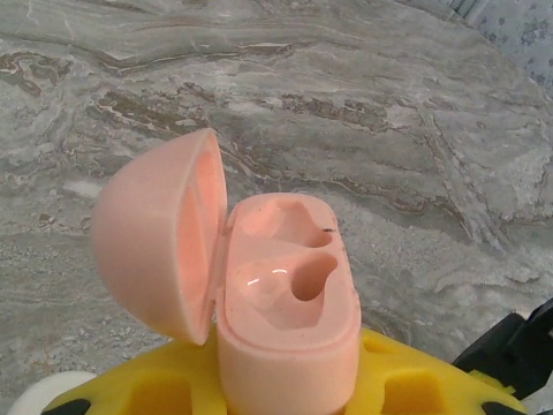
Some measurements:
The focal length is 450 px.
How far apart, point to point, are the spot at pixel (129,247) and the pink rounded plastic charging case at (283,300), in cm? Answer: Approx. 2.4 cm.
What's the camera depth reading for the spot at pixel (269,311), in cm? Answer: Approx. 6.6 cm.
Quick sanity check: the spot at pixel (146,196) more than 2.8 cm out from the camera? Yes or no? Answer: Yes.
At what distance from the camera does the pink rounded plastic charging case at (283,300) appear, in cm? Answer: Approx. 6.9 cm.
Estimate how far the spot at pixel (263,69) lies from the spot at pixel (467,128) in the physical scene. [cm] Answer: Approx. 24.4 cm.
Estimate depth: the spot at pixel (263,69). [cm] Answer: Approx. 43.3 cm.
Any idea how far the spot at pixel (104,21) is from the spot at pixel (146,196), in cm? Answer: Approx. 39.2 cm.
